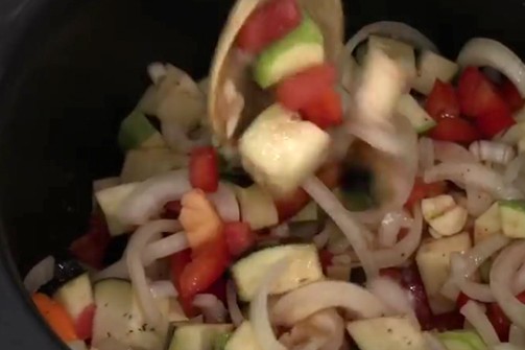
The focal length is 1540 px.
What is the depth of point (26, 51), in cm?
52.3
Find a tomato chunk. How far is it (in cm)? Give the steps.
Pixel: (306, 87)
Endpoints: (279, 101), (336, 70)
Span in pixels = sqrt((336 - 279)**2 + (101 - 70)**2) = 65 px
Actual span ~ 2.3 cm
Depth = focal length * actual span / span in pixels = 1540 * 2.3 / 65 = 54.5 cm
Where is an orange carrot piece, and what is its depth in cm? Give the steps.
Pixel: (55, 317)
Endpoints: (36, 293), (74, 340)
Span in pixels = sqrt((74 - 36)**2 + (340 - 293)**2) = 60 px
Actual span ~ 2.1 cm
Depth = focal length * actual span / span in pixels = 1540 * 2.1 / 60 = 53.9 cm
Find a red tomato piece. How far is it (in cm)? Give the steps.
Pixel: (304, 197)
Endpoints: (278, 215), (339, 167)
Span in pixels = sqrt((339 - 278)**2 + (215 - 167)**2) = 78 px
Actual span ~ 2.9 cm
Depth = focal length * actual span / span in pixels = 1540 * 2.9 / 78 = 57.3 cm
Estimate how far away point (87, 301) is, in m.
0.551
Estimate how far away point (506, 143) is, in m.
0.606
